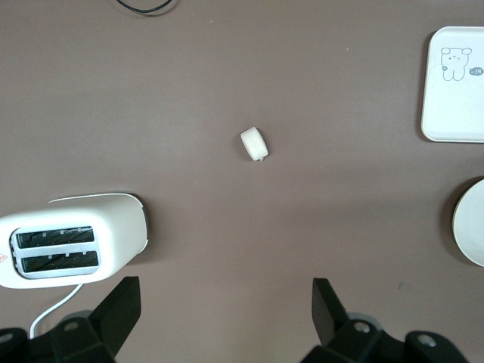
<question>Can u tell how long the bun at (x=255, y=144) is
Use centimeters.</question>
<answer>6.3</answer>
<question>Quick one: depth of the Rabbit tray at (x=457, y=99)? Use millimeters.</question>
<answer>583</answer>
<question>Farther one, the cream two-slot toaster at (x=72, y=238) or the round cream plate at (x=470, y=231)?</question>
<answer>round cream plate</answer>
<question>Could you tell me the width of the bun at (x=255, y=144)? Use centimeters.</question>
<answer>3.8</answer>
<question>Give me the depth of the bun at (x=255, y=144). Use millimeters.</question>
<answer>561</answer>
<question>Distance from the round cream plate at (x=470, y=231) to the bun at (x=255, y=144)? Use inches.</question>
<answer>19.0</answer>
